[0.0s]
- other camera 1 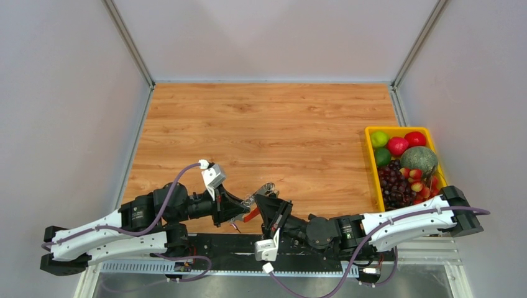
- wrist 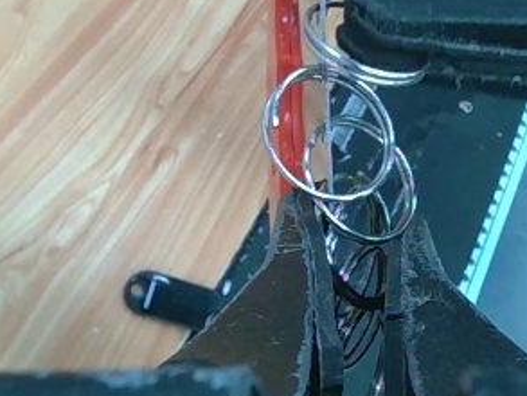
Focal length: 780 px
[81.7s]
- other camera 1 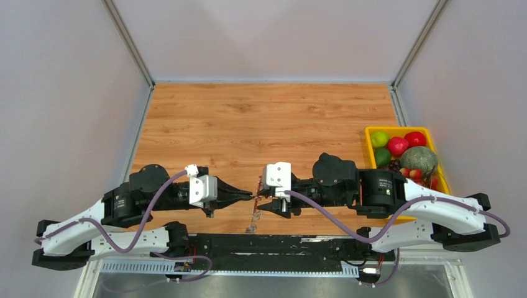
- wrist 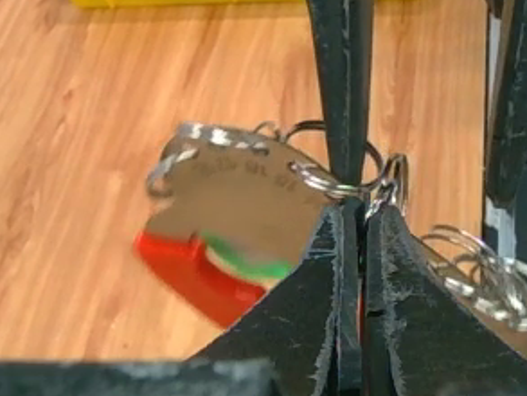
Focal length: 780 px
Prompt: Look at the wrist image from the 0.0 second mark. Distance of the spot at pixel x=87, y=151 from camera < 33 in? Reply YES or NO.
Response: YES

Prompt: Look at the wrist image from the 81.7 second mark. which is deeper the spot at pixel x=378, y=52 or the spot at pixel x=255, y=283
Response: The spot at pixel x=378, y=52

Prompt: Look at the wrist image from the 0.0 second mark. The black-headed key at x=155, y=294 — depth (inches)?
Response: Around 15.1 in

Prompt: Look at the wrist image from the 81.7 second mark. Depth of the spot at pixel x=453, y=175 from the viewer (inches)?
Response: Around 22.5 in

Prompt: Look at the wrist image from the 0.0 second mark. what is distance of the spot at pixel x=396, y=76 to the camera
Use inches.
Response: Around 5.2 in

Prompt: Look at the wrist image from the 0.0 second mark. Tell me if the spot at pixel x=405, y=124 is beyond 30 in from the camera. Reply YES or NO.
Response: NO

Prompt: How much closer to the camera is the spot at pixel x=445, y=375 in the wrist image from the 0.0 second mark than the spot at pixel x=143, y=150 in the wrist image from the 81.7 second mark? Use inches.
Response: 23.2 in

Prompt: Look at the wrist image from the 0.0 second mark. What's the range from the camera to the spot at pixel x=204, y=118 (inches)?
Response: Around 16.7 in

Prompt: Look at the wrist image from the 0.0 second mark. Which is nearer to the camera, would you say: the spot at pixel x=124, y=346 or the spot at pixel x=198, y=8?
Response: The spot at pixel x=124, y=346

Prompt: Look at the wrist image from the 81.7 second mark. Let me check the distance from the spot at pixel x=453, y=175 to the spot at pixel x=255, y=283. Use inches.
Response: Around 15.9 in

